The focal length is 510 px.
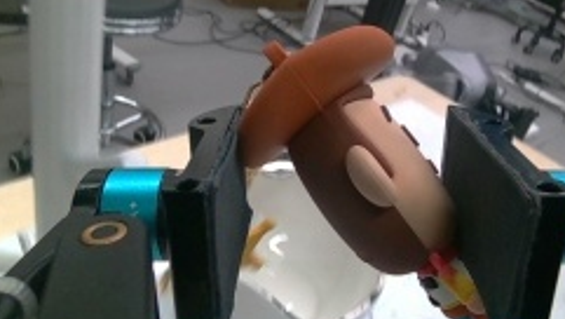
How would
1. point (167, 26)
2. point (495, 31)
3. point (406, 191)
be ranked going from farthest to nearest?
point (495, 31) → point (167, 26) → point (406, 191)

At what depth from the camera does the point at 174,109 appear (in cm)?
173.9

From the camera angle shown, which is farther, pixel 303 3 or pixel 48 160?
pixel 303 3

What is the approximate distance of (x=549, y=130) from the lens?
247.0 cm

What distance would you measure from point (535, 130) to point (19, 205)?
8.159ft

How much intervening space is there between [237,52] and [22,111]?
0.96 meters

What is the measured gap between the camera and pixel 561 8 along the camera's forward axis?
3531 millimetres

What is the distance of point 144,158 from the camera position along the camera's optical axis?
498 millimetres

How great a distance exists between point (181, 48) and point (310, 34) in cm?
67.0

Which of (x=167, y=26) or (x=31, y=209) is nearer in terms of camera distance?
(x=31, y=209)

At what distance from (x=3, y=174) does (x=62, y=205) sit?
4.216 ft

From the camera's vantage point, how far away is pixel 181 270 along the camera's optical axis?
0.08 m

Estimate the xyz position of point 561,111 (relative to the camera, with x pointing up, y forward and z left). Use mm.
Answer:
(259, 2675, -1505)

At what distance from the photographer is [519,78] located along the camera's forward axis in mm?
2945

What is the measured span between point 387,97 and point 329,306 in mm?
465

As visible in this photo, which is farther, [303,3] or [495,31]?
[495,31]

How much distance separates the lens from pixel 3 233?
1.241 feet

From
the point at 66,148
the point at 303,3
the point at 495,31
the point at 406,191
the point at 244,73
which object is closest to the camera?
the point at 406,191

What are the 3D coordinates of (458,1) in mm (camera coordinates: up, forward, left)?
(1250, 3926, -1389)

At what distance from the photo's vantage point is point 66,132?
0.17 meters

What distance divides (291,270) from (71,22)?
26.8 cm

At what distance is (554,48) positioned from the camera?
3.62m

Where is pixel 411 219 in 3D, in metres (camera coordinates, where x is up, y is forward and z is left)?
(-0.011, 0.094, -0.024)
